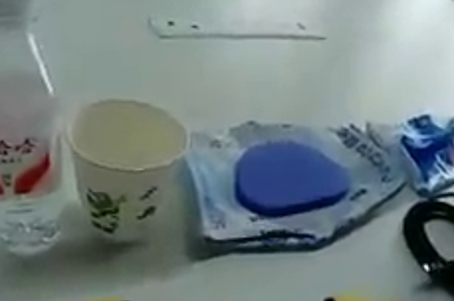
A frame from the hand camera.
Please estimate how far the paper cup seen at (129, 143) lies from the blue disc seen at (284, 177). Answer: 5.6 inches
